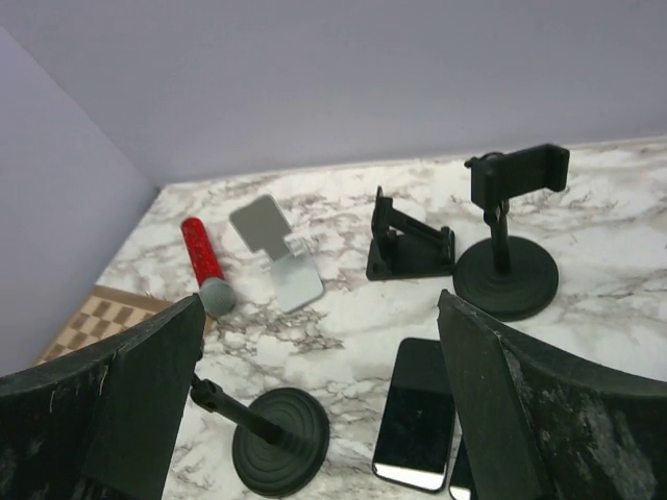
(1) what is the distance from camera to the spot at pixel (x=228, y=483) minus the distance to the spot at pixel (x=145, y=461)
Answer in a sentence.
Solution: The spot at pixel (x=228, y=483) is farther from the camera than the spot at pixel (x=145, y=461) by 33.5 centimetres.
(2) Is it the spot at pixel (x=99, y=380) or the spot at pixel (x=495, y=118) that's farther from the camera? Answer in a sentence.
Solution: Of the spot at pixel (x=99, y=380) and the spot at pixel (x=495, y=118), the more distant from the viewpoint is the spot at pixel (x=495, y=118).
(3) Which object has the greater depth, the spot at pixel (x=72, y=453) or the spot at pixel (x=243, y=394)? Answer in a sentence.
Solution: Measured from the camera, the farther of the spot at pixel (x=72, y=453) and the spot at pixel (x=243, y=394) is the spot at pixel (x=243, y=394).
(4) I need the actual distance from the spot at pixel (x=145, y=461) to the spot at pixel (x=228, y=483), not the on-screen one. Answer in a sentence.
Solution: The segment joining the spot at pixel (x=145, y=461) and the spot at pixel (x=228, y=483) has a length of 39.5 centimetres.
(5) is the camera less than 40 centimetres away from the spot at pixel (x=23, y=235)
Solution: no
